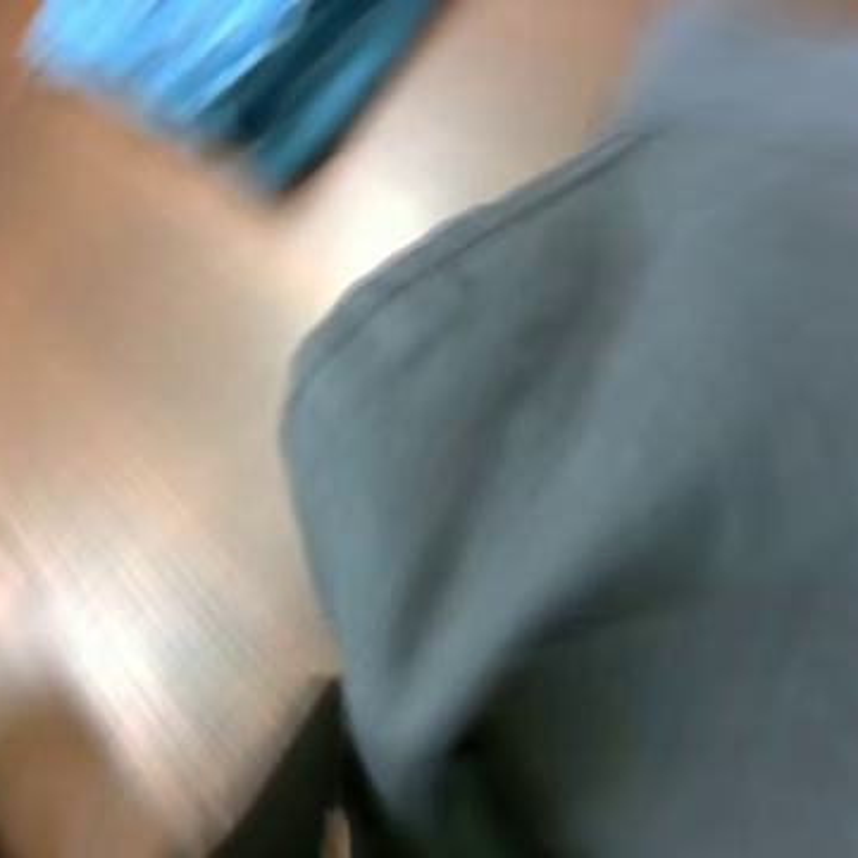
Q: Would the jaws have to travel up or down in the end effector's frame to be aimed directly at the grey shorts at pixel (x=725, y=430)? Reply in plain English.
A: Move down.
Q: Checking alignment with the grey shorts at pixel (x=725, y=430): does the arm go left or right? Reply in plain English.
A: Right, no doubt.
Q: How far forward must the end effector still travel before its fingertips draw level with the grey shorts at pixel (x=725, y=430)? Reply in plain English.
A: Close to 246 mm.
